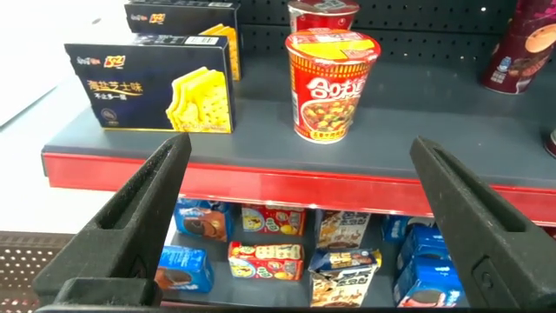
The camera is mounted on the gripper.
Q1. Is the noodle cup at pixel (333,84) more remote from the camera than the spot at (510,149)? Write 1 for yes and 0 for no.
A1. 0

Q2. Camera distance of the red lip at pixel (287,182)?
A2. 29.3 centimetres

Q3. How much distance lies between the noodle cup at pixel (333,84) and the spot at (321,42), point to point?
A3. 4.8 centimetres

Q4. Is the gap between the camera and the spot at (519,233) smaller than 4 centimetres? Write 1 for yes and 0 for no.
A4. 0

